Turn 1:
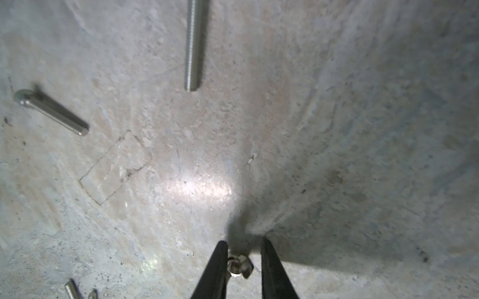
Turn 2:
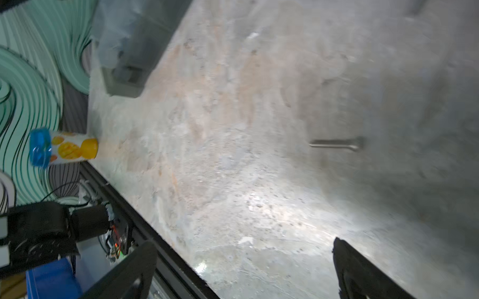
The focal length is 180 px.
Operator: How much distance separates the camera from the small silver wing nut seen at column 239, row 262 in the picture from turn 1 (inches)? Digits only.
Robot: 4
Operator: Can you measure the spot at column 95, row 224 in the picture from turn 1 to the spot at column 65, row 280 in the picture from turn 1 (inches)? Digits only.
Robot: 3
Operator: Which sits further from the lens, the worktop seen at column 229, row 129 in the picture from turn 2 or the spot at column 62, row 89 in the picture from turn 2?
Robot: spot at column 62, row 89 in the picture from turn 2
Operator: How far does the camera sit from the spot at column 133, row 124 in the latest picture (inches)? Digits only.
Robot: 14
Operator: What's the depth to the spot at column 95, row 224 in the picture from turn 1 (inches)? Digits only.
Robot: 5
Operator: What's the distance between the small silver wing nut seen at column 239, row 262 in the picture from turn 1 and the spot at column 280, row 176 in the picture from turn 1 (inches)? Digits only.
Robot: 2
